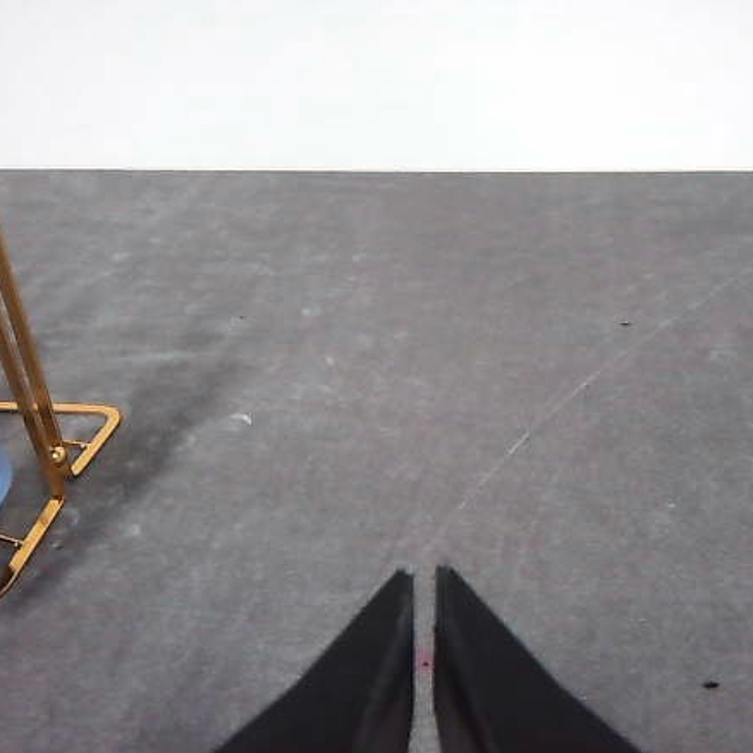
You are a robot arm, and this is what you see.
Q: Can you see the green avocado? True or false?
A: False.
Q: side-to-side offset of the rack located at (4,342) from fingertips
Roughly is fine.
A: Left by 0.15 meters.
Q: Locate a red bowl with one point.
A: Not in frame.
